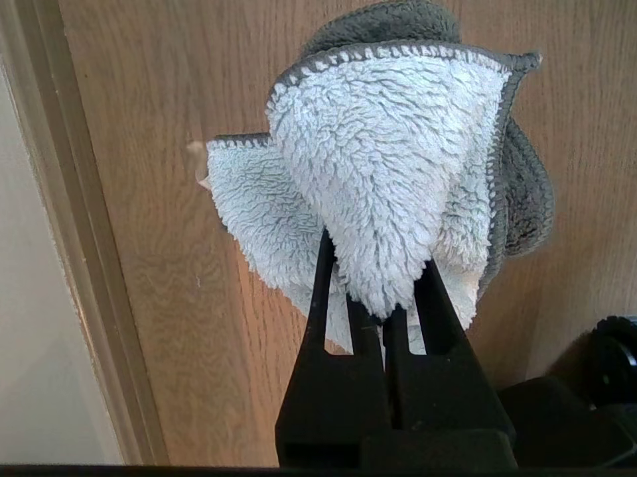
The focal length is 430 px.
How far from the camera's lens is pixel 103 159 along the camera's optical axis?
1.534 ft

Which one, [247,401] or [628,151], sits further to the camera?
[247,401]

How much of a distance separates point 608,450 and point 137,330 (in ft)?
1.730

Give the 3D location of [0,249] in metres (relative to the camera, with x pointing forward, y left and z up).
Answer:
(0.376, 0.272, -0.009)

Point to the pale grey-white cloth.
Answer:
(373, 166)

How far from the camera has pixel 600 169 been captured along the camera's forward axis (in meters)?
0.444

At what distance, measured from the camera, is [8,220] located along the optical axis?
0.382 metres

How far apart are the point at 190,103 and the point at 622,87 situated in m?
0.427

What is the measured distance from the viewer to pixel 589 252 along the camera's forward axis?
48.3 centimetres

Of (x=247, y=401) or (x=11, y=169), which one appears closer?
(x=11, y=169)

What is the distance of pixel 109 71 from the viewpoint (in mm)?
426

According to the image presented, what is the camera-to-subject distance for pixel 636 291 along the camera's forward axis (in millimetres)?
501

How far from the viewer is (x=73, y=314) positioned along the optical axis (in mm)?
472

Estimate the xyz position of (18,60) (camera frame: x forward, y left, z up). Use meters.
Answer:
(0.381, 0.259, 0.154)

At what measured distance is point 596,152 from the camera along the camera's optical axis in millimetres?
437

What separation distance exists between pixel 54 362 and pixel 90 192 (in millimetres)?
181

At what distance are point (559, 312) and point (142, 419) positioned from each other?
57.3 centimetres

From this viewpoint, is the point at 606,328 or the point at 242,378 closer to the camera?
the point at 606,328
